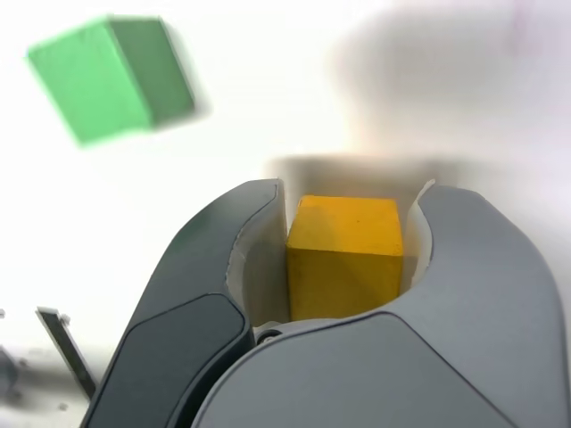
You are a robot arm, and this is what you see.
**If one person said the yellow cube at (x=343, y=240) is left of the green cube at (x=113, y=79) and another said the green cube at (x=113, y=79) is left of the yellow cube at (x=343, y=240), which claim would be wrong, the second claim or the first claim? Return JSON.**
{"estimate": "the first claim"}

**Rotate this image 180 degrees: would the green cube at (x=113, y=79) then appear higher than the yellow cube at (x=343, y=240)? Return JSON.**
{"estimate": "no"}

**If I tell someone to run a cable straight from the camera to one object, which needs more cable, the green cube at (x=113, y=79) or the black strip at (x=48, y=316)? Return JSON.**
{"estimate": "the black strip"}

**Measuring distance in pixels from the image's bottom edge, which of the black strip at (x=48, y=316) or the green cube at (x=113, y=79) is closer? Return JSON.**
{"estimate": "the black strip"}

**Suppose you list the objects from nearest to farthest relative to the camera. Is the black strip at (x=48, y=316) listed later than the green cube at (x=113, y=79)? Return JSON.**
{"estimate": "yes"}

